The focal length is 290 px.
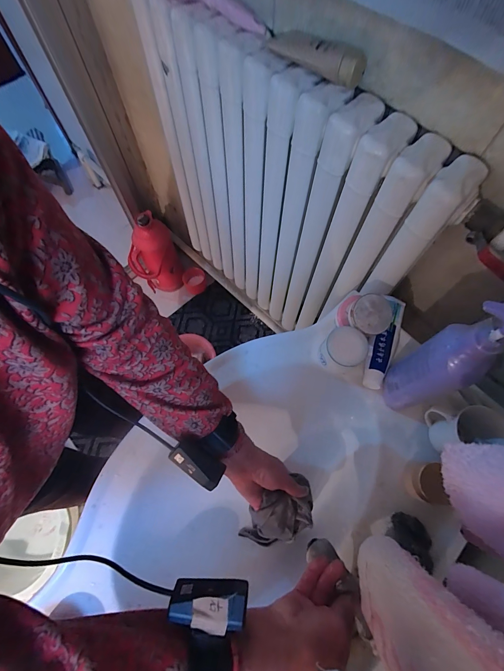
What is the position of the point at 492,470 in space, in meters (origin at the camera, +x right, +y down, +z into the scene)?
(0.175, 0.099, 0.199)

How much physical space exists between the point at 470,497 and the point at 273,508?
29.8cm

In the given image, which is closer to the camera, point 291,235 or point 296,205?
point 296,205

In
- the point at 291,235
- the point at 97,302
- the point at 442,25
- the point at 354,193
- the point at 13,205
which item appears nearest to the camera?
the point at 13,205

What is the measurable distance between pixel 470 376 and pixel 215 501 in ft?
1.57

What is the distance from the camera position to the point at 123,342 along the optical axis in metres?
0.31

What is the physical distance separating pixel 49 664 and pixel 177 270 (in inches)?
56.37

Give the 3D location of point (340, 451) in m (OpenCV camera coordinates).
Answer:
(0.185, 0.246, 0.584)

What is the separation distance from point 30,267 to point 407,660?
1.314 feet

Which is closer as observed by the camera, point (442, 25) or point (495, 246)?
point (442, 25)

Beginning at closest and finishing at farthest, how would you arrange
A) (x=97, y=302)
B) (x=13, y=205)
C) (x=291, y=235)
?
1. (x=13, y=205)
2. (x=97, y=302)
3. (x=291, y=235)

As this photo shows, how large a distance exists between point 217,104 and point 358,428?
2.285 feet

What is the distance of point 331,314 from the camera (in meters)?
0.58

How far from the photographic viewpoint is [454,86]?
39.6 cm

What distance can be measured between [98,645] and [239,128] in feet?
2.57

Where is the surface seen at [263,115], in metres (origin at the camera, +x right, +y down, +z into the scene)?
(0.022, -0.377, 0.556)

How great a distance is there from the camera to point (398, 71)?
43.9 centimetres

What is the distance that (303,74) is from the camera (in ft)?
1.63

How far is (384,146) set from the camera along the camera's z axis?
43.5 cm

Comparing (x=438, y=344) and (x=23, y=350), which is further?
(x=438, y=344)

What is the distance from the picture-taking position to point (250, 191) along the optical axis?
77.0 centimetres

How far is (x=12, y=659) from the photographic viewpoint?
7.72 inches

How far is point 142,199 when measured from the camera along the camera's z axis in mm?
1454
